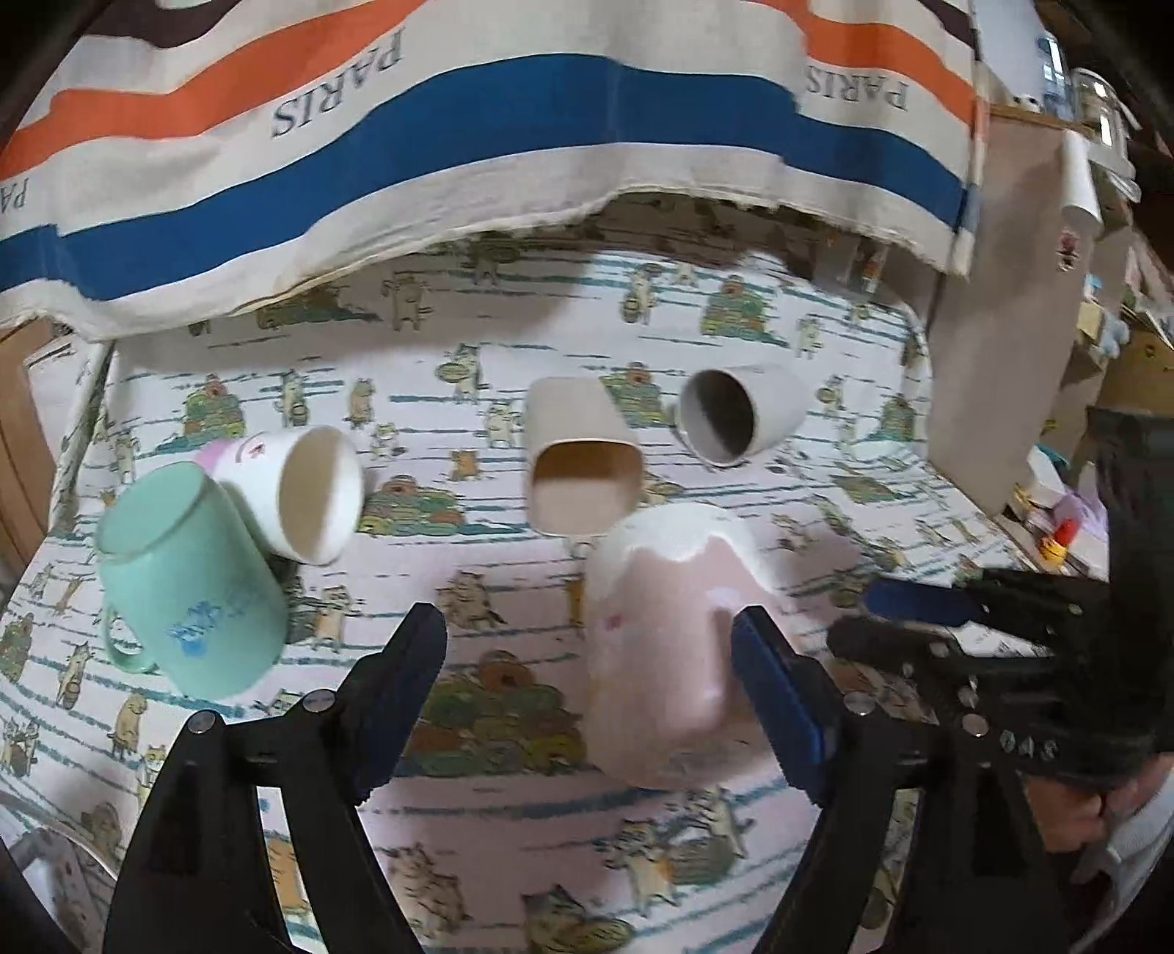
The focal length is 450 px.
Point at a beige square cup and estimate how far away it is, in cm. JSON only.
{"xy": [585, 461], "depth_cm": 31.7}
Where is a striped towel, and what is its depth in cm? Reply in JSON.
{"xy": [467, 133], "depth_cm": 18.4}
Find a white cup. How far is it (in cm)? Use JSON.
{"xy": [320, 488], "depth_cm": 25.3}
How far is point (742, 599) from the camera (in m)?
0.14
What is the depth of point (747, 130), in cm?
23.6
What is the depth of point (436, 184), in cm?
19.9
